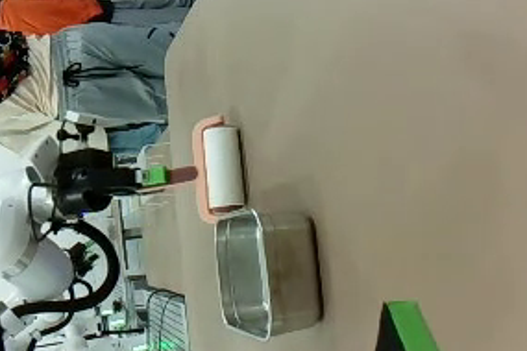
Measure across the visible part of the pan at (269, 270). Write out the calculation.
Physical span ≈ 11.4 cm
Opposite edges: (262, 212), (274, 335)
Span in pixels = √((274 − 262)² + (335 − 212)²) = 124 px
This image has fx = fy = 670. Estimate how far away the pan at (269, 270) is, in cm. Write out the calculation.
Distance from the camera = focal length × physical span / span in pixels = 670 × 11.4 / 124 = 61.6 cm
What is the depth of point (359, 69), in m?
0.519
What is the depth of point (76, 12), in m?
4.269
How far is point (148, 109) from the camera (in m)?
2.030
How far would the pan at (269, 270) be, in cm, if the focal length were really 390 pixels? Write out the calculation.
Distance from the camera = focal length × physical span / span in pixels = 390 × 11.4 / 124 = 35.9 cm
